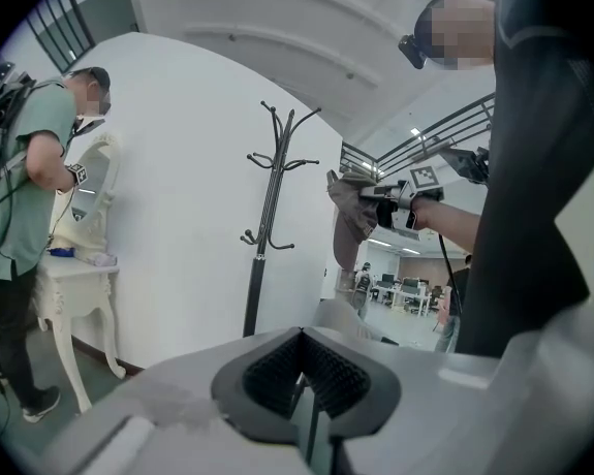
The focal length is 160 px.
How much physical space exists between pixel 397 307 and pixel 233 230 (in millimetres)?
6208

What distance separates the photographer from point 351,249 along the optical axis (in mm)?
405

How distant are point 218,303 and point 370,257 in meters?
5.69

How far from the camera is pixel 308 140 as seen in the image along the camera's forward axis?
3.480 feet

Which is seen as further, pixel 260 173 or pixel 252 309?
pixel 260 173

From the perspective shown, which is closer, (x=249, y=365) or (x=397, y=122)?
(x=249, y=365)

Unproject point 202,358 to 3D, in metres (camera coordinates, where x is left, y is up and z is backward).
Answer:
(0.046, -0.059, -0.057)

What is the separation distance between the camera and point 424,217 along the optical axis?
0.30 meters

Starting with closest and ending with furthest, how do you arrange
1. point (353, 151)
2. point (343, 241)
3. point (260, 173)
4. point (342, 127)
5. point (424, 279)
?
point (343, 241) → point (260, 173) → point (353, 151) → point (342, 127) → point (424, 279)

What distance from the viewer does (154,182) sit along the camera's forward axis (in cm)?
71.4

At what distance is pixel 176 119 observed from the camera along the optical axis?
2.536ft

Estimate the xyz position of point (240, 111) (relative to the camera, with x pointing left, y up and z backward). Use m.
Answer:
(0.403, 0.924, -0.925)

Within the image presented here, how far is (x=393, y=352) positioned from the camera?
2.44 inches

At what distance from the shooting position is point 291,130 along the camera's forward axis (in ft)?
2.25

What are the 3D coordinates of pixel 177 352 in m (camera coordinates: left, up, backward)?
(0.723, -0.688, -0.654)

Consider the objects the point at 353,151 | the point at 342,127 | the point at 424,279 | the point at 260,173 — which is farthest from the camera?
the point at 424,279

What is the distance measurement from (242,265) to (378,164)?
416.9 centimetres

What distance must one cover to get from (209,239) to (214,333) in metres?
0.55

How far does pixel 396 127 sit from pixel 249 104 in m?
4.78

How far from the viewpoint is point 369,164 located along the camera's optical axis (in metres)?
3.59

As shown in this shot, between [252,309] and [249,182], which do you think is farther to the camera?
[249,182]

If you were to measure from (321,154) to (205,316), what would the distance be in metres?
1.32

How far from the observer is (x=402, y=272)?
6042mm
